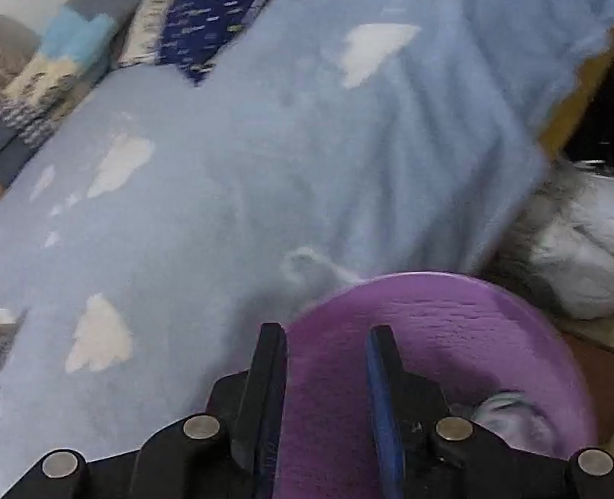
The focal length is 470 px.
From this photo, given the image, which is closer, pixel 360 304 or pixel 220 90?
pixel 360 304

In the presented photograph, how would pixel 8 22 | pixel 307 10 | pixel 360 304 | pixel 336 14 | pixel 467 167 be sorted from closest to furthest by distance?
1. pixel 360 304
2. pixel 467 167
3. pixel 336 14
4. pixel 307 10
5. pixel 8 22

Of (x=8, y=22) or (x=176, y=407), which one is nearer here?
(x=176, y=407)

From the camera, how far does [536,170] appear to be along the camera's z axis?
37.9cm

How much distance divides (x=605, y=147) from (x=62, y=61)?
3.512ft

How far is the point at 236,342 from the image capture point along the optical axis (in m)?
0.346

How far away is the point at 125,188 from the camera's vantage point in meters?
0.562

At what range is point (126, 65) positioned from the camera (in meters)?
0.939

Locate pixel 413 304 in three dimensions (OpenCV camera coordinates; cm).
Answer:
(6.8, 3.6, 29.5)

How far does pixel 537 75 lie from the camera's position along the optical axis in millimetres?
372

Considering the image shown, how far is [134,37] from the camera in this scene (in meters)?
0.905

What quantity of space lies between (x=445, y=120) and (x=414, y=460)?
0.333 metres

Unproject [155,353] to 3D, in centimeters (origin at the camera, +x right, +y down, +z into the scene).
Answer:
(-12.4, 8.7, 36.4)

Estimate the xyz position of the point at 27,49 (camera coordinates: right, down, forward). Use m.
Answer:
(-0.860, -0.587, 1.139)

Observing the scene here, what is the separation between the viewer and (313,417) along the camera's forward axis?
12.75 inches

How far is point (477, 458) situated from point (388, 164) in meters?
0.310

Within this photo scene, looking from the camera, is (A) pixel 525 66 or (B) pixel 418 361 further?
(A) pixel 525 66

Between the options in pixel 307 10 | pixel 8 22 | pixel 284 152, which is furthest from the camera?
pixel 8 22

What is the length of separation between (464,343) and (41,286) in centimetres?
51.5

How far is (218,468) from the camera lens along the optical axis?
0.248 ft

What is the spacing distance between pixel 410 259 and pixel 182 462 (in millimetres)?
293

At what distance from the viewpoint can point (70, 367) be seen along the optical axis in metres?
0.407

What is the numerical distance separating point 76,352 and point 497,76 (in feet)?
1.544
